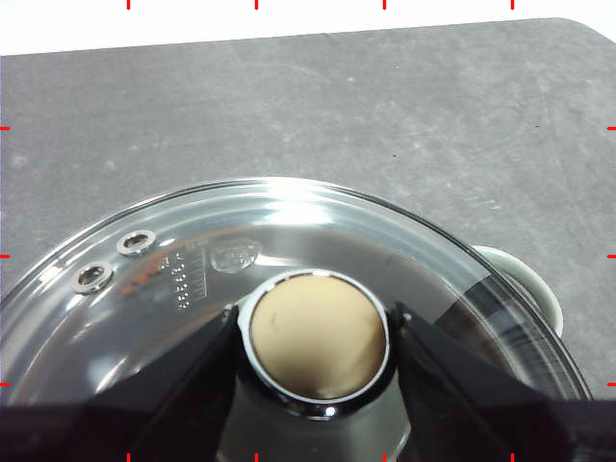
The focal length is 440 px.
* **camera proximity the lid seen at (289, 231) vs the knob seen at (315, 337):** The knob
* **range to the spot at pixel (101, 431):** 64 millimeters
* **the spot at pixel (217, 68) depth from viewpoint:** 558 millimeters
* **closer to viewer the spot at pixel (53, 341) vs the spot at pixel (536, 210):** The spot at pixel (53, 341)
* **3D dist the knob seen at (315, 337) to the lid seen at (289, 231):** 108 millimeters
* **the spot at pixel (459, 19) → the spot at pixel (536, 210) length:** 444 millimeters
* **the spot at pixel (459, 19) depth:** 749 millimeters
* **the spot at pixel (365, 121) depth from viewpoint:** 527 millimeters
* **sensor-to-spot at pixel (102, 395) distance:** 82 millimeters
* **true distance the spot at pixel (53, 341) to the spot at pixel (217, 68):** 456 millimeters
